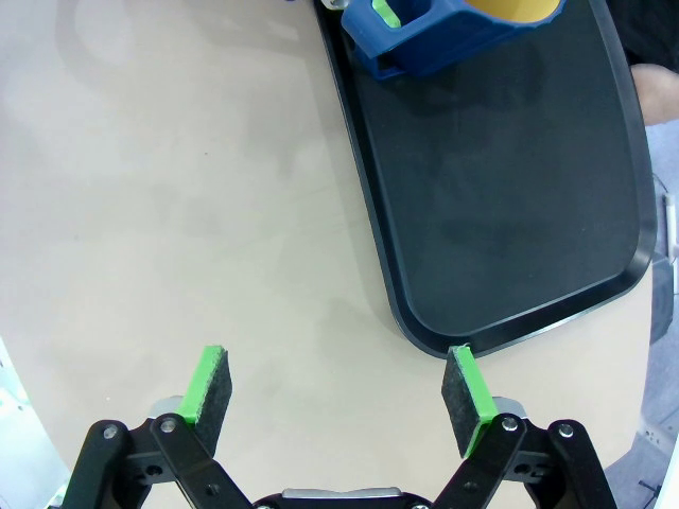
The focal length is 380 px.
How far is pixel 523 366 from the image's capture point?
0.287 meters

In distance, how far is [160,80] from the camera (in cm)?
21.9

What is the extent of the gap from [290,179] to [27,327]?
0.816ft

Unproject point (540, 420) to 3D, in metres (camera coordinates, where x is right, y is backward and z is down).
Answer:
(0.185, -0.301, 0.146)

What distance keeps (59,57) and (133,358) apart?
0.239 m

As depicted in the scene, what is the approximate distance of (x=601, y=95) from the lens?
0.818ft

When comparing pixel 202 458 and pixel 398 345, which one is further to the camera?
pixel 398 345

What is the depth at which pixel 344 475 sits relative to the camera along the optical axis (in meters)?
0.287

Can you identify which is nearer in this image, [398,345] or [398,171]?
[398,171]

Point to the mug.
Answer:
[446, 33]

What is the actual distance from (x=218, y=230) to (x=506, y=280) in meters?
0.208

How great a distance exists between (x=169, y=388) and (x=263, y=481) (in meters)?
0.112

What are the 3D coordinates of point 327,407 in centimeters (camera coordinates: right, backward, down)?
(-1.0, -27.3, 10.8)

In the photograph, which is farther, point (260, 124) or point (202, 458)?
point (260, 124)

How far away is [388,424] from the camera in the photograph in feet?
0.923

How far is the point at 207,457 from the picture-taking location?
0.078 meters

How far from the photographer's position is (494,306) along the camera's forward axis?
27.0 cm

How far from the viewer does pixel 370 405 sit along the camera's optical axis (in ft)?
0.907
